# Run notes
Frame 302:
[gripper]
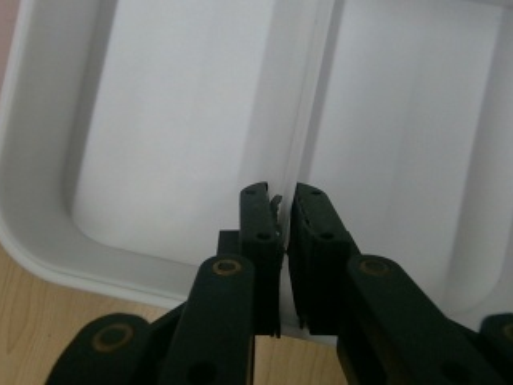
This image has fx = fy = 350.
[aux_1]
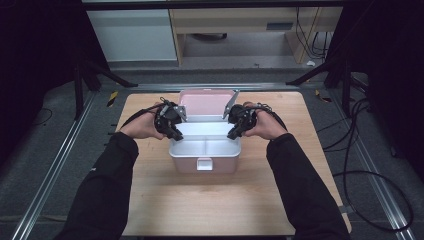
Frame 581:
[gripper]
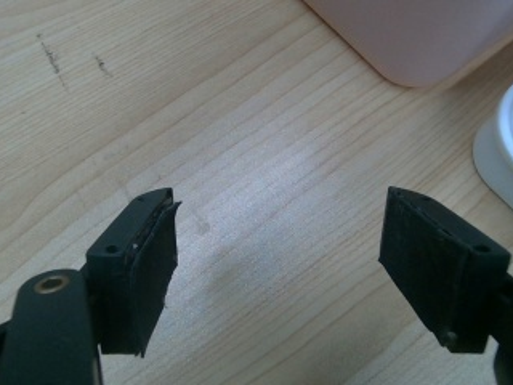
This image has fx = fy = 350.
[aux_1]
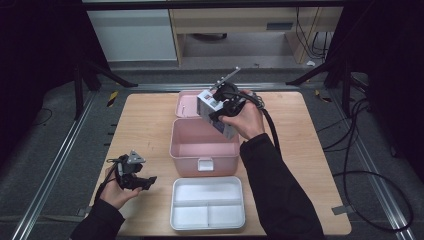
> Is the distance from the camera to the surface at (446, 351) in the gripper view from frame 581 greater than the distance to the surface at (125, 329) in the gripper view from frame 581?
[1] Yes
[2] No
[1]
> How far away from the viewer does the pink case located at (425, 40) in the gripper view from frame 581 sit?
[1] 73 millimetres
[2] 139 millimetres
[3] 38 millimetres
[2]
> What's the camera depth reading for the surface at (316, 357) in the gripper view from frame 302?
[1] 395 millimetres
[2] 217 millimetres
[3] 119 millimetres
[2]
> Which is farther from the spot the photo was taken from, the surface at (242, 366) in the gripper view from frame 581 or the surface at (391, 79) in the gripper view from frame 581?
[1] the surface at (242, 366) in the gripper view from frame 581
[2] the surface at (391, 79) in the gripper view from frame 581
[2]
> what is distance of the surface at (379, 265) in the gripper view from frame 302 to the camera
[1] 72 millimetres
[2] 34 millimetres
[1]
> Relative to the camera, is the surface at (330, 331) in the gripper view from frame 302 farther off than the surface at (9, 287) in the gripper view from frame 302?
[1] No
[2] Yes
[1]
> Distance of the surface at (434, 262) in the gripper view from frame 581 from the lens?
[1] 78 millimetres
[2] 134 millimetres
[1]
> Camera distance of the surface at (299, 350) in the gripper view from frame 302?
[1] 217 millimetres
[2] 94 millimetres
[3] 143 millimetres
[1]
